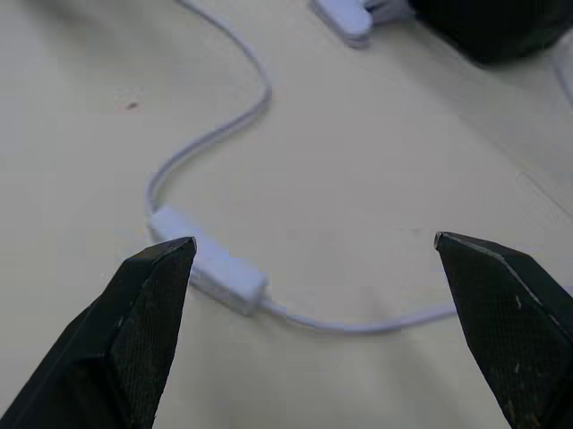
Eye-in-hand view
Prompt: I'd like the distance from the camera to the switch located at (208, 262).
Response: Approximately 0.151 meters.

Prompt: I'd like the distance from the camera to point (264, 84).
Response: Approximately 0.250 meters.

Prompt: I'd like the distance from the camera to point (360, 304).
Response: Approximately 0.175 meters.

Prompt: I'd like the distance from the camera to point (396, 66).
Response: Approximately 0.303 meters.

Prompt: I'd like the distance from the camera to point (440, 251).
Response: Approximately 0.102 meters.

Prompt: I'd like the distance from the camera to point (435, 71).
Response: Approximately 0.314 meters.

Prompt: Find the distance between point (486, 131) and the camera.
Response: Approximately 0.286 meters.

Prompt: At what distance from the camera does point (324, 374) appear?
Response: Approximately 0.153 meters.

